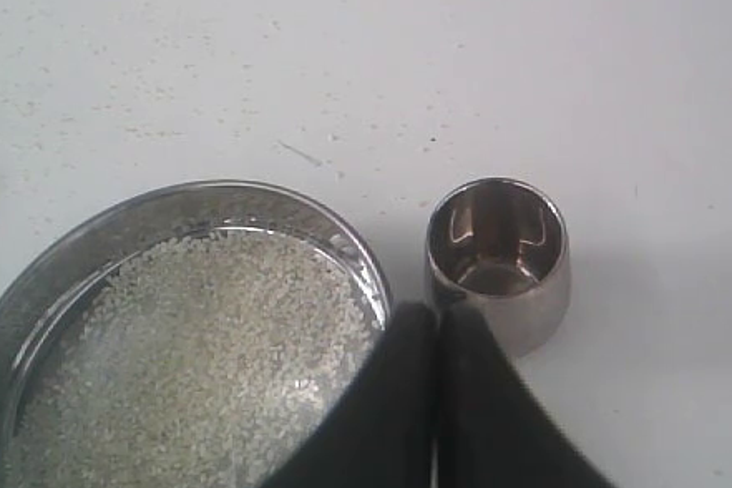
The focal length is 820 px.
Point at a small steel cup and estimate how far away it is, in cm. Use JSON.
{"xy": [497, 241], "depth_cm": 43.5}
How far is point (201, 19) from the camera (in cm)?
61.8
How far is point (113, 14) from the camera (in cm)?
63.2
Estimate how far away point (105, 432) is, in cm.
41.7
